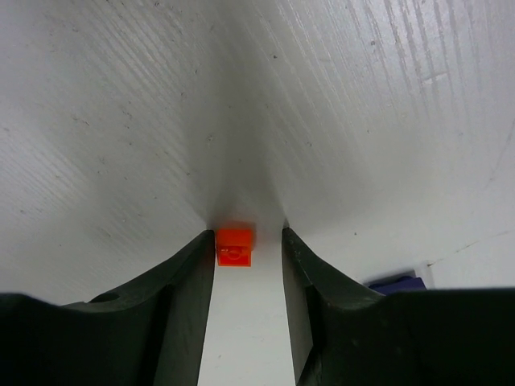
Query: Need depth of the orange brick from the camera. Roughly is fine.
Result: 14 centimetres.
